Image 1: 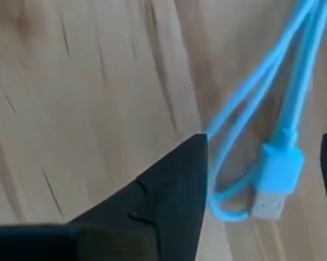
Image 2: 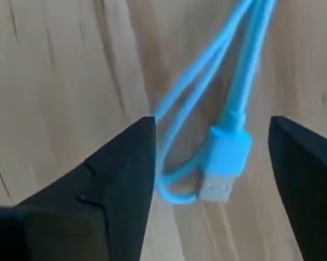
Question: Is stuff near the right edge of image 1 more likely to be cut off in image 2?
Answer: no

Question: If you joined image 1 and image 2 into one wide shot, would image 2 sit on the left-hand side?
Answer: no

